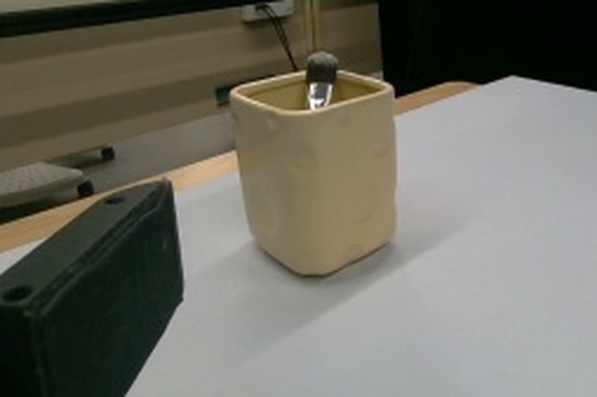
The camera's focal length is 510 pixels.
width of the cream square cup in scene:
9.6 cm
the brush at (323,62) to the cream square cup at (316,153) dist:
8.9 cm
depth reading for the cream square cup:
27.7 cm
